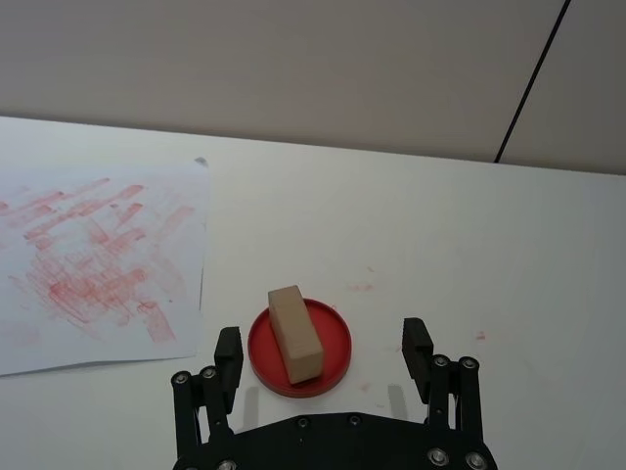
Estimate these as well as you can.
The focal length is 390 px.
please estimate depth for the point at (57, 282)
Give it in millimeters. around 257 millimeters
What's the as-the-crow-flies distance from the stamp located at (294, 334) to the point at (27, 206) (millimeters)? around 251 millimeters
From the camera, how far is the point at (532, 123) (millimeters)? around 399 millimeters
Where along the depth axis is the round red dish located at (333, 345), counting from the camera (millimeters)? around 238 millimeters
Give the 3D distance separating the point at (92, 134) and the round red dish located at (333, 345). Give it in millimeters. around 322 millimeters
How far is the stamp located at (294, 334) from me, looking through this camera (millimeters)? around 206 millimeters
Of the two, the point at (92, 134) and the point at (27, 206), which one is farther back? the point at (92, 134)
